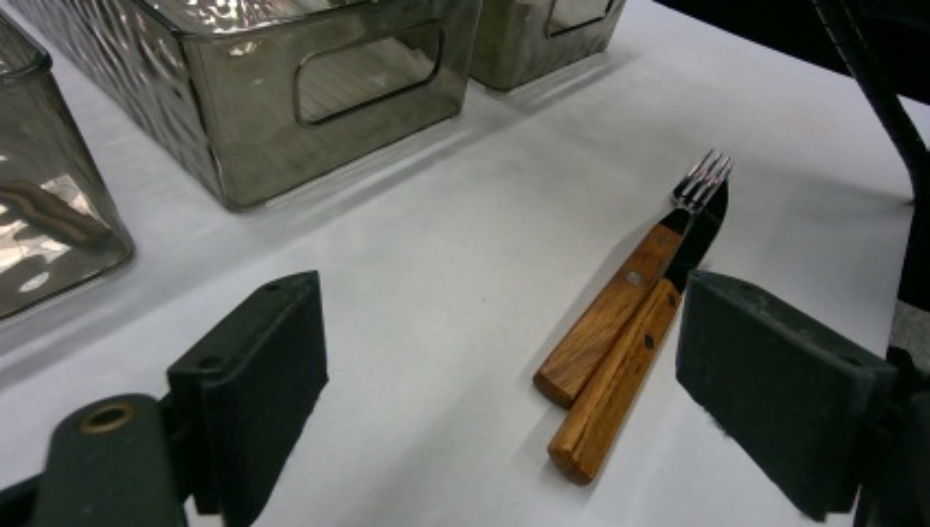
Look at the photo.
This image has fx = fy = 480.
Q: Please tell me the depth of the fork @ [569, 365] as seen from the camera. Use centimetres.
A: 16.7 cm, roughly.
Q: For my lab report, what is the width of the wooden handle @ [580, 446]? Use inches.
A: Approximately 0.6 in.
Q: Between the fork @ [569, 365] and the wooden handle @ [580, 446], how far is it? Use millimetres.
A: 31 mm
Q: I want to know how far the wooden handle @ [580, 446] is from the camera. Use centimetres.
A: It's 14.3 cm away.
